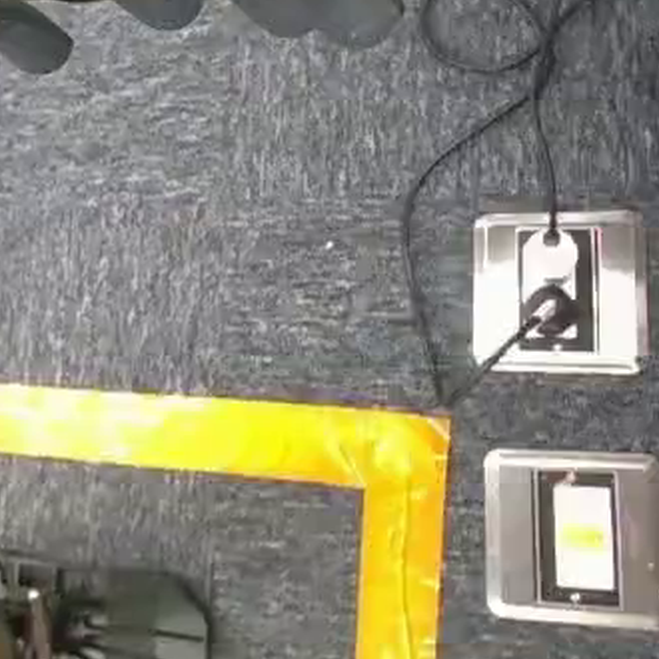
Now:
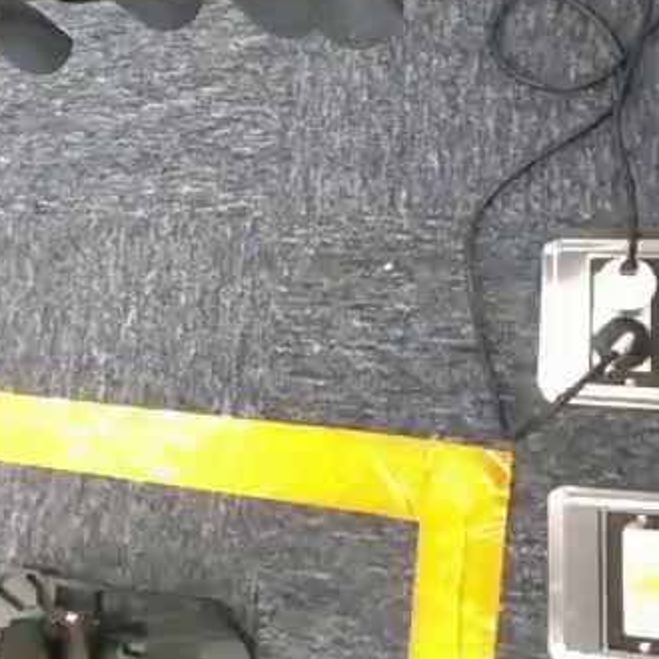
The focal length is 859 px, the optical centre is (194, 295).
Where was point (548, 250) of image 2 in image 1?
[479, 225]
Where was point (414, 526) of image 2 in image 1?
[360, 493]
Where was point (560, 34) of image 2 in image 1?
[485, 18]
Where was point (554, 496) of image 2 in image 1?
[489, 458]
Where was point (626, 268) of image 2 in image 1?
[548, 239]
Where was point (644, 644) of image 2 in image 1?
[574, 594]
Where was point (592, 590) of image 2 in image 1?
[526, 545]
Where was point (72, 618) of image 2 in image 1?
[34, 595]
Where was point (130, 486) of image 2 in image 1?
[89, 467]
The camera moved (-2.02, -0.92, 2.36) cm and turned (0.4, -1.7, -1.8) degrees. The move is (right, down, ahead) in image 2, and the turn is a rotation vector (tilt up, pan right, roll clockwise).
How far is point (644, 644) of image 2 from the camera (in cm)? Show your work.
Match in image 1: (574, 594)
Lens distortion: small
Corrected for the turn = (574, 594) rotated by (-0.4, 1.7, 1.8) degrees = (596, 617)
Parallax in x = 596 − 644 = -48 px
Pixels from centre = 596 − 194 = 402 px
Depth = (focal length × move right − pixels from centre × move ahead) ÷ parallax = (859 × (-2.02) − 402 × 2.36) ÷ (-48) = (-1735.18 − 948.72) ÷ (-48) = -2683.9 ÷ (-48) = 55.9 cm
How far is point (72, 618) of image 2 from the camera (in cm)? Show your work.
Match in image 1: (34, 595)
Lens distortion: small
Corrected for the turn = (34, 595) rotated by (-0.4, 1.7, 1.8) degrees = (50, 595)
Parallax in y = 595 − 618 = -23 px
Pixels from centre = 595 − 295 = 300 px
Depth = (focal length × move down − pixels from centre × move ahead) ÷ parallax = (859 × (-0.92) − 300 × 2.36) ÷ (-23) = (-790.28 − 708) ÷ (-23) = -1498.28 ÷ (-23) = 65.1 cm
